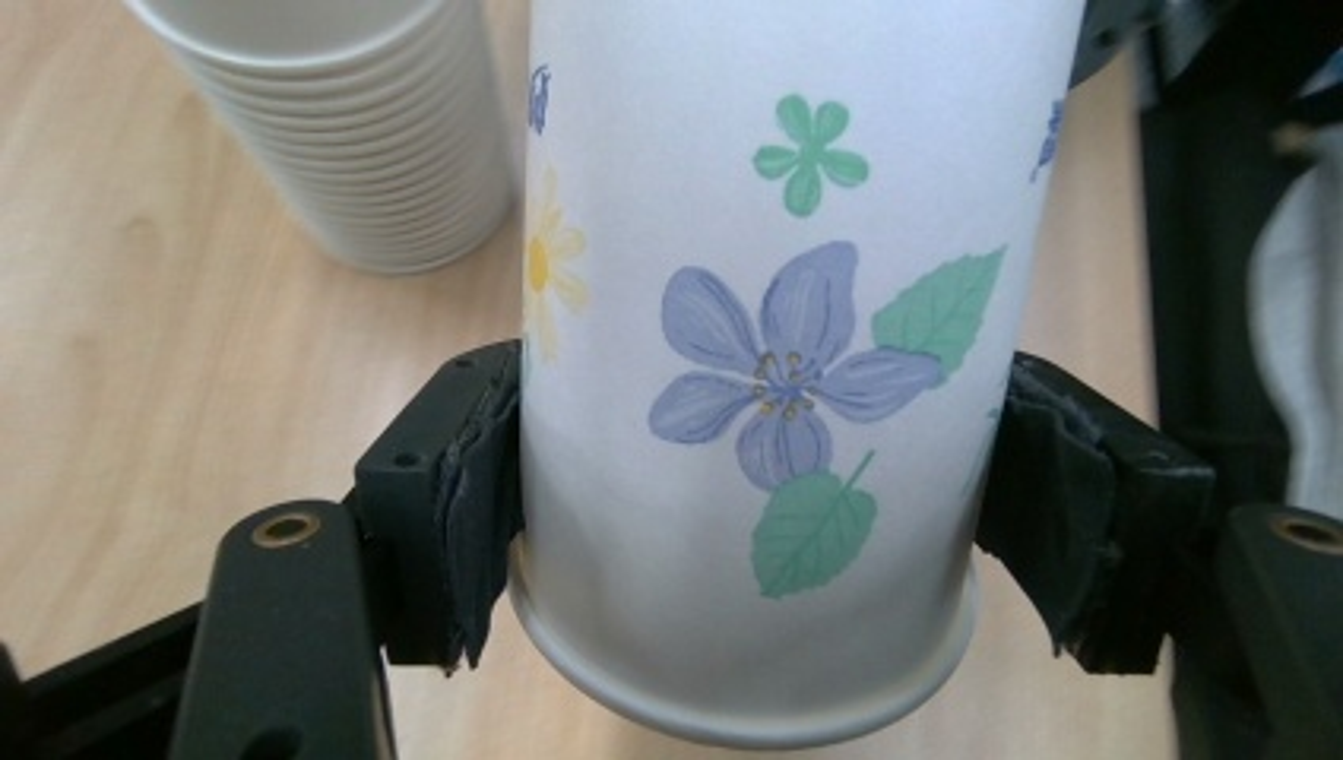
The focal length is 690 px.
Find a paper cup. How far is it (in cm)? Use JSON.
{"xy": [790, 150], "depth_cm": 5.9}
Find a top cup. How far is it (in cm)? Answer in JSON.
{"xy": [318, 39], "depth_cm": 13.5}
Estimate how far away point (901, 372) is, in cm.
6.7
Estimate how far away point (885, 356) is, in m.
0.07
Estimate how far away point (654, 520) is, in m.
0.07
